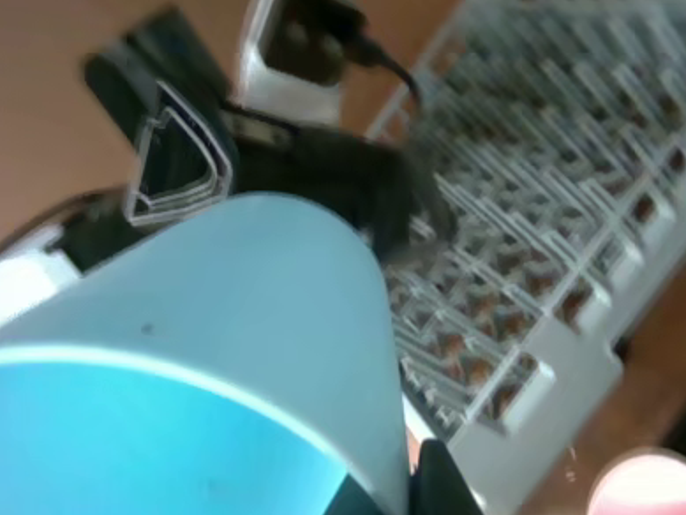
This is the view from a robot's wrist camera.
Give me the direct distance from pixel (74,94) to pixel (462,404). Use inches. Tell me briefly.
About 25.2 in, straight-line.
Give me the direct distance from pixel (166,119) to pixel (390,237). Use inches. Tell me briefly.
About 4.6 in, straight-line.
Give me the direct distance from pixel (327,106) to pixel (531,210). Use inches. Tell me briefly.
About 14.1 in, straight-line.
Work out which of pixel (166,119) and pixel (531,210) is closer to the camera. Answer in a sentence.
The nearer one is pixel (166,119).
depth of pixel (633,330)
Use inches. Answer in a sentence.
The depth is 17.6 in.
